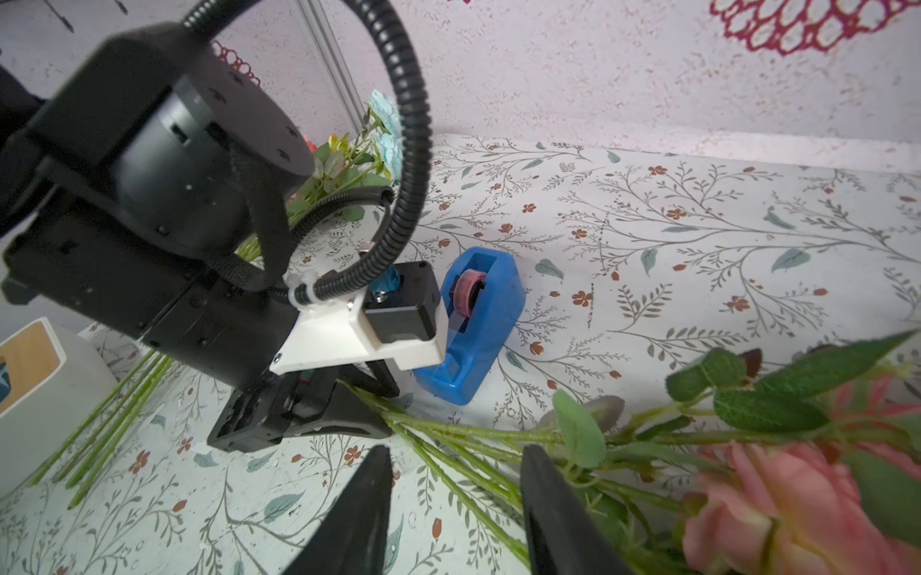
For the white bracket versus the blue tape dispenser, the item nearer the tool tip is the white bracket.
